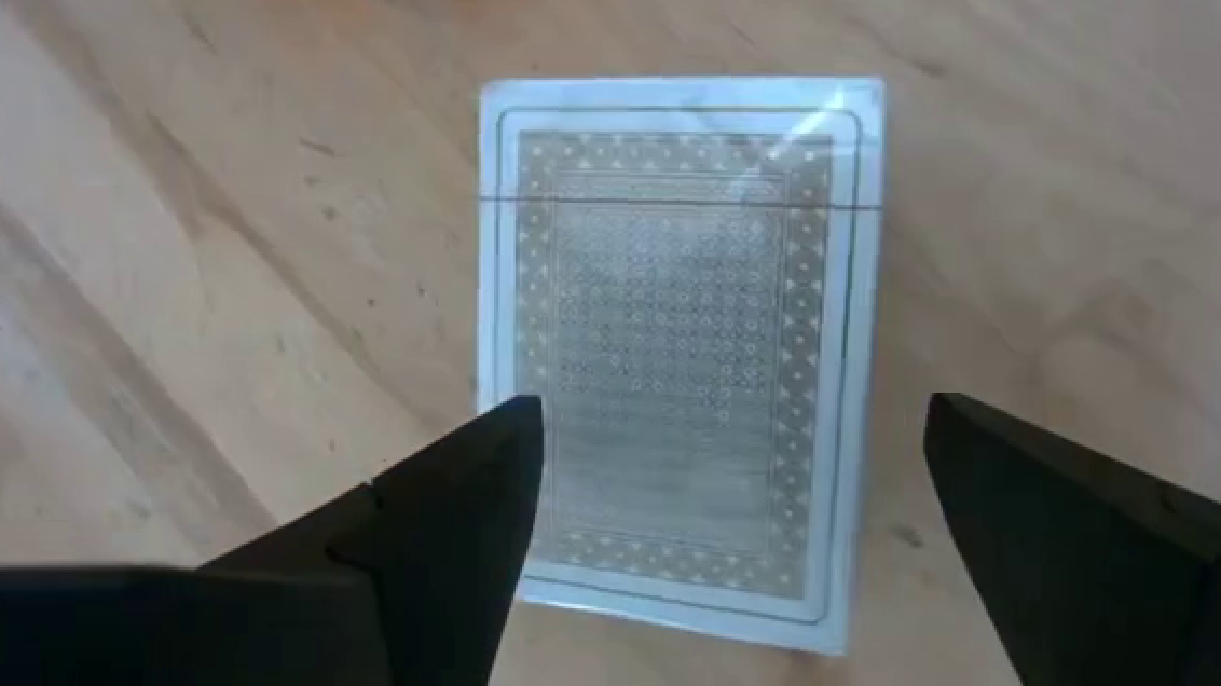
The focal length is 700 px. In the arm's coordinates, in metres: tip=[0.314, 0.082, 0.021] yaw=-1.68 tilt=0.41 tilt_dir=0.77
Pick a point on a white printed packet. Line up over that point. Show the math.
White printed packet: at (680, 350)
Spot straight below the gripper: (738, 413)
Gap right in the picture ≈ -0.009 m
Gap up in the picture ≈ 0.010 m
Picture right, in the arm's axes = (cos(yaw), sin(yaw)) = (cos(-1.68), sin(-1.68)) = (-0.109, -0.994)
Picture up, in the arm's axes = (-sin(yaw), cos(yaw)) = (0.994, -0.109)
Move = gap right * picture right + gap up * picture up = -0.009 * (-0.109, -0.994) + 0.010 * (0.994, -0.109) = (0.011, 0.008) m
Target = tip + move = (0.314, 0.082) + (0.011, 0.008) = (0.325, 0.090) m
Distance to move = sqrt(0.011^2 + 0.008^2) = 0.014 m
Lined up before moving (within 0.02 m)? 0.014 < 0.02, so yes
